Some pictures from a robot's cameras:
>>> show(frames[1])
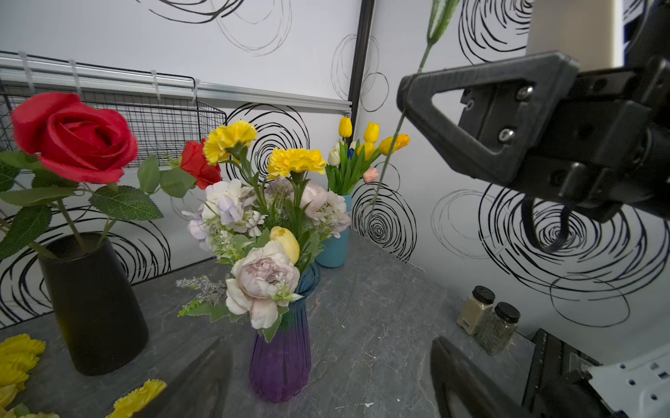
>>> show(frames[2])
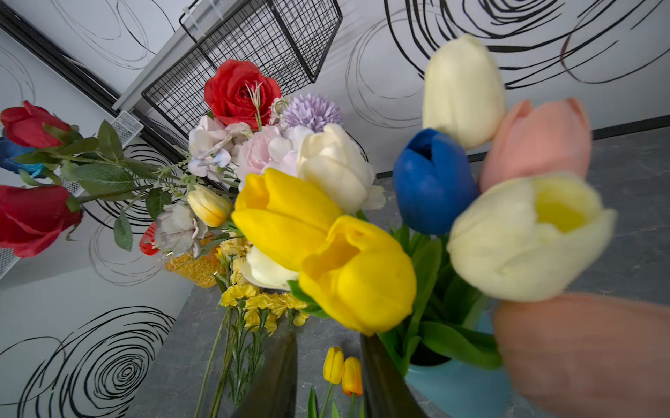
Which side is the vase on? Right
